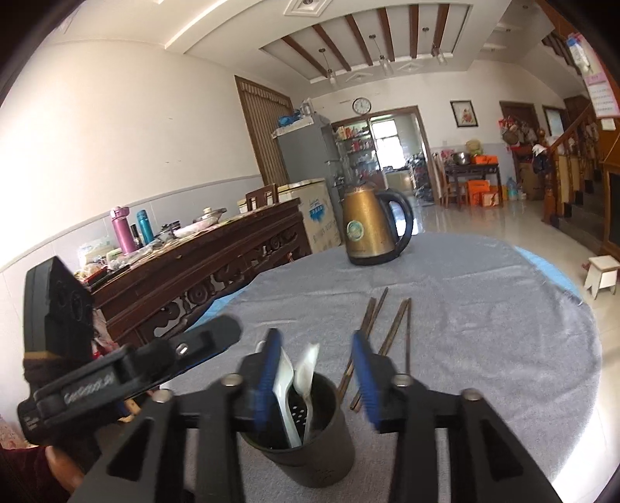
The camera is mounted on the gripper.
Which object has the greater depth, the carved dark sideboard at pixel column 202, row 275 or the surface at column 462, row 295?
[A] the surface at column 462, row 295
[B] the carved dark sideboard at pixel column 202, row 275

B

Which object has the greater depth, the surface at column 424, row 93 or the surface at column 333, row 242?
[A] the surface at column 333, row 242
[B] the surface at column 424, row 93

B

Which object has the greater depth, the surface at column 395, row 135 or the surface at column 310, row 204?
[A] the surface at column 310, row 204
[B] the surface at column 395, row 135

B

